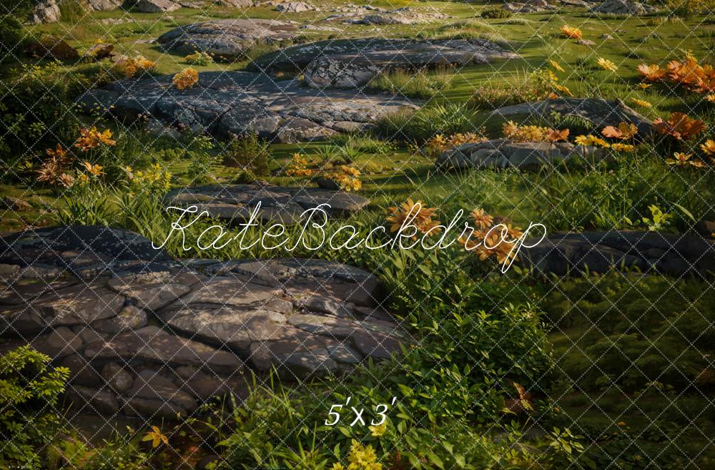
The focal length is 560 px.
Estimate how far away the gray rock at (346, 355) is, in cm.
469.9
